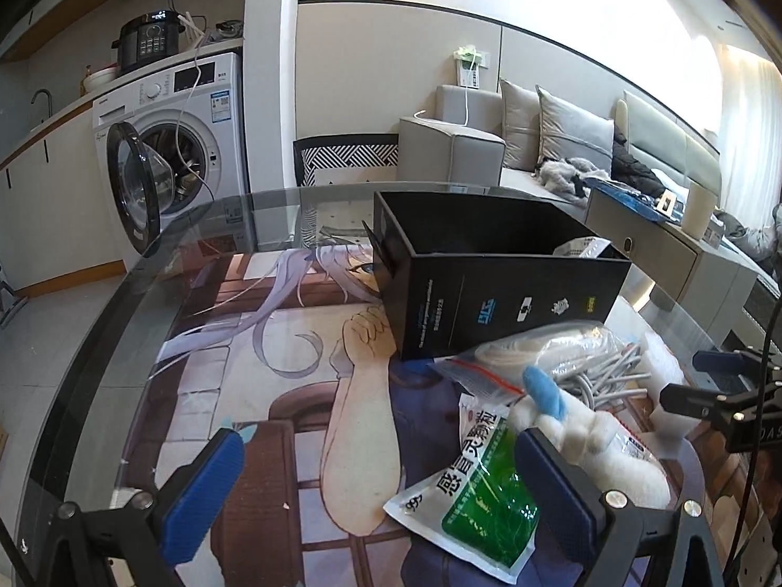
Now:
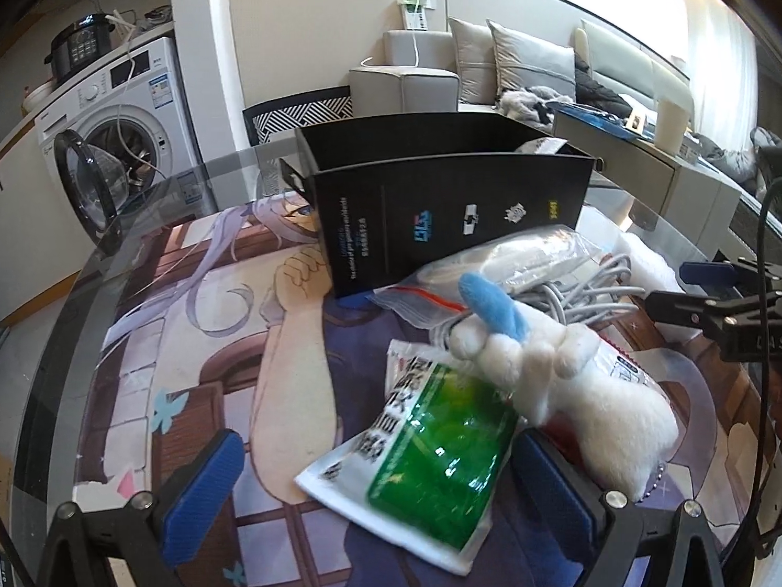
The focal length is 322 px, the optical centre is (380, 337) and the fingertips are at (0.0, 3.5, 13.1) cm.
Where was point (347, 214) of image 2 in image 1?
[430, 294]
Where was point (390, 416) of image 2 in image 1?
[466, 459]
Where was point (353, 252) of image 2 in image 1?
[426, 325]
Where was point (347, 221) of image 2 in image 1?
[429, 300]
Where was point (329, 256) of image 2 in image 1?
[403, 325]
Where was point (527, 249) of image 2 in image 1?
[570, 344]
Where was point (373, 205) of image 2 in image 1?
[452, 289]
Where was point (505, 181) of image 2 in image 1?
[557, 280]
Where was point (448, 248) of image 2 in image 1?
[502, 332]
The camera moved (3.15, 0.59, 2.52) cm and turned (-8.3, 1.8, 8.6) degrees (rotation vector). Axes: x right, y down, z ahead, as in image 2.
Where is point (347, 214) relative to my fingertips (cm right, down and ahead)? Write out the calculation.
Same point in image 1: (430, 294)
Lens distortion: small
Corrected for the turn = (430, 294) rotated by (8.3, -1.8, -8.6) degrees = (410, 239)
Parallax in x = 410 - 347 = 63 px
Pixels from centre = 410 - 380 = 30 px
Depth = (focal length * move right - pixels from centre * move ahead) / parallax = (322 * 3.15 - 30 * 2.52) / 63 = (1014.3 - 75.6) / 63 = 938.7 / 63 = 14.9 cm
Right of the camera ~ -1.6 cm
Down from the camera ~ -6.0 cm
From the fingertips = (right, down, depth) - fingertips = (-1.6, -6.0, 14.9) - (0.0, 3.5, 13.1) = (-1.6, -9.5, 1.8) cm
Between the fingers? no
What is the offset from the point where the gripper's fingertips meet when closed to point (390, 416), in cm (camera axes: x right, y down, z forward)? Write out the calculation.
Same point in image 1: (466, 459)
Lens distortion: too large to triangulate
Estimated depth ~ 10.7 cm
Right of the camera = (x - centre x) * depth / focal length = (390 - 380) * 10.7 / 322 = 0.3 cm
Down from the camera = (y - centre y) * depth / focal length = (416 - 337) * 10.7 / 322 = 2.6 cm
From the fingertips = (right, down, depth) - fingertips = (0.3, 2.6, 10.7) - (0.0, 3.5, 13.1) = (0.3, -0.9, -2.4) cm
Between the fingers? maybe
